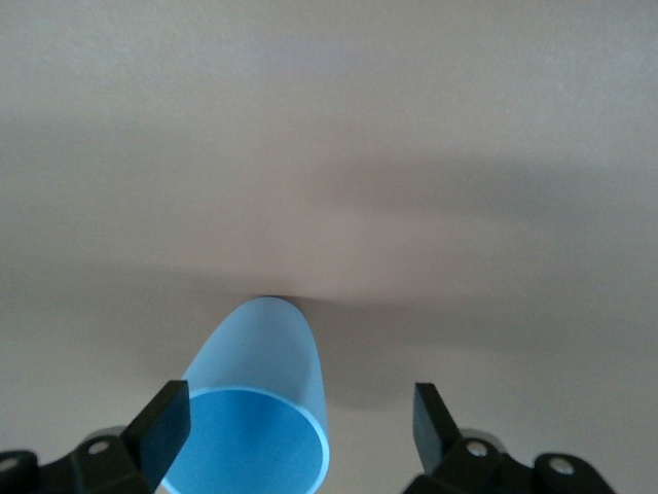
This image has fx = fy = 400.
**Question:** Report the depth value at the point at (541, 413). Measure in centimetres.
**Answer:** 28.8 centimetres

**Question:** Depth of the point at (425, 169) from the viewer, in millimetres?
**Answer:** 229 millimetres

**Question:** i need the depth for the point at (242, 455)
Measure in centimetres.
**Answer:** 20.9 centimetres

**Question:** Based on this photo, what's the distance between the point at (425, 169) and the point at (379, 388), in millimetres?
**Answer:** 155 millimetres

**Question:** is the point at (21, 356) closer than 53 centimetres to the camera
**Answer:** yes

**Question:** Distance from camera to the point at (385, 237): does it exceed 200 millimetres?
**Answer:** yes

